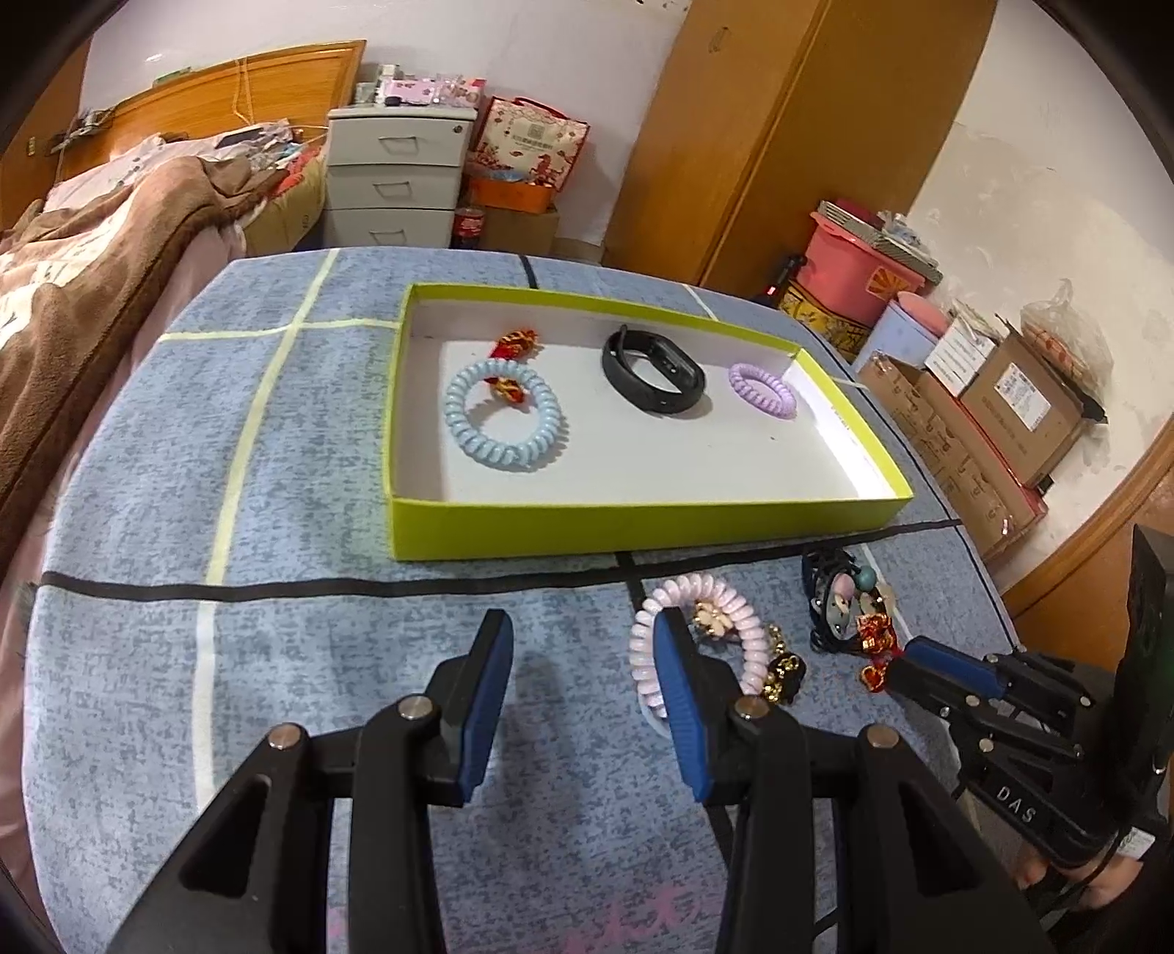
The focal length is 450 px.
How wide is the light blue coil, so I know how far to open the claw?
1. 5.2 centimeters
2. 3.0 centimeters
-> 1
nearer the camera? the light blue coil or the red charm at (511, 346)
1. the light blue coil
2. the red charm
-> 1
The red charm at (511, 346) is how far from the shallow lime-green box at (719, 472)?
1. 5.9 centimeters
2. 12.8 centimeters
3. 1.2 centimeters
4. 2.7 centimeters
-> 2
